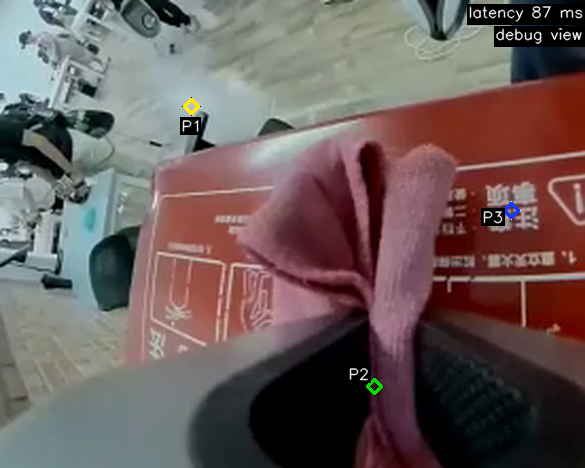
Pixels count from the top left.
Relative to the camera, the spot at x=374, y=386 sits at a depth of 0.083 meters.
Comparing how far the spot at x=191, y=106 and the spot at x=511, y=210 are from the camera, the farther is the spot at x=191, y=106.
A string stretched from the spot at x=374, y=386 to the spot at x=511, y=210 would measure 0.071 meters.
